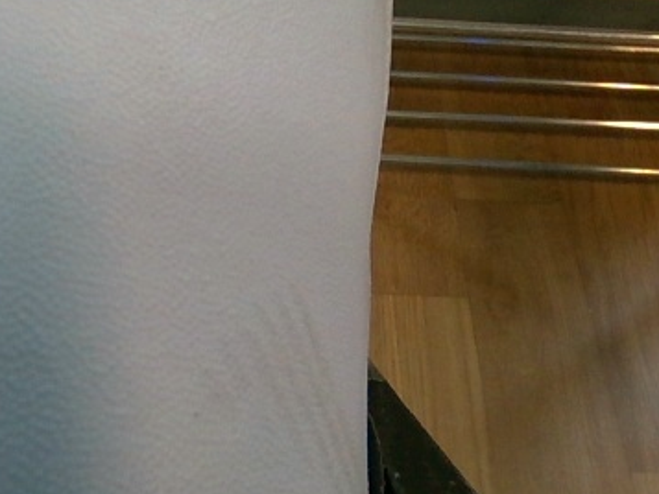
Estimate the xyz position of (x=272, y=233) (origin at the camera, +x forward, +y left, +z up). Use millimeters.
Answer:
(65, 5, 1)

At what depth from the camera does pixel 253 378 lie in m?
0.064

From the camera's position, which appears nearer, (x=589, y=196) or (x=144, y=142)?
(x=144, y=142)

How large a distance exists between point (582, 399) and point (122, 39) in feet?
1.911

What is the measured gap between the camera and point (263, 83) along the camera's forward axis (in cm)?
6.5

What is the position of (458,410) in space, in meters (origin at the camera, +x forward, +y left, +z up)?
(0.570, -0.096, -0.122)

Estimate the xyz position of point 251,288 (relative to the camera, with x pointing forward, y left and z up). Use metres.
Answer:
(0.064, 0.007, -0.004)

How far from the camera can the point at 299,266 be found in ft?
0.221

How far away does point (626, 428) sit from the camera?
579mm

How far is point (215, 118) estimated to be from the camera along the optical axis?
0.062m

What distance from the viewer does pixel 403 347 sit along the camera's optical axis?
58.9 cm

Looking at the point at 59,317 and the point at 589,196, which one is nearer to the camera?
the point at 59,317

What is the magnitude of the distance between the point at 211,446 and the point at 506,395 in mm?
548

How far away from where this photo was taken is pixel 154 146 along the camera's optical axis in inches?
2.31

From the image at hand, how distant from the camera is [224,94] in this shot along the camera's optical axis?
0.204 feet

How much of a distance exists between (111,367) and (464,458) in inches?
20.69

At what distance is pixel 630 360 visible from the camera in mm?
606

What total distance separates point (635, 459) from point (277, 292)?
0.572m

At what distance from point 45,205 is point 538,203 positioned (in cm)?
64.8

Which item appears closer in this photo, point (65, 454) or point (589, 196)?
point (65, 454)

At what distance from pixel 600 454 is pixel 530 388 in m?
0.066
